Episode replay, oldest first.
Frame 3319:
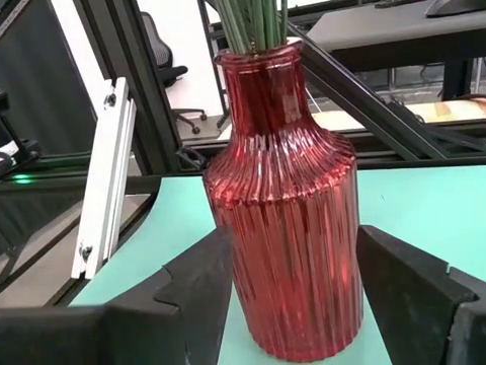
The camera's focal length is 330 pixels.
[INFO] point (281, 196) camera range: 10.3 centimetres
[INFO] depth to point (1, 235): 179.9 centimetres
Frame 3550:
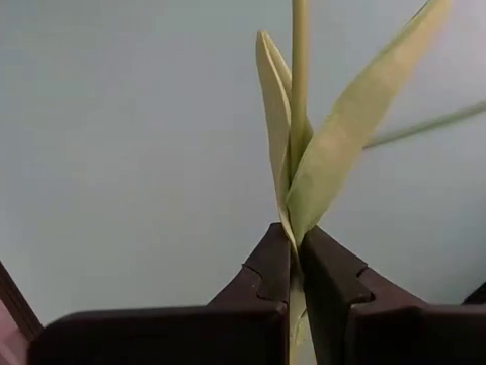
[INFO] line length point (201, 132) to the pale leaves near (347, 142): 19.7 centimetres
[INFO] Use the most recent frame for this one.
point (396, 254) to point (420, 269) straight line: 2.2 centimetres
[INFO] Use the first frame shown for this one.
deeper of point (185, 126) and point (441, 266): point (185, 126)
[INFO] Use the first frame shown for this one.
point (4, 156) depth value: 39.5 centimetres
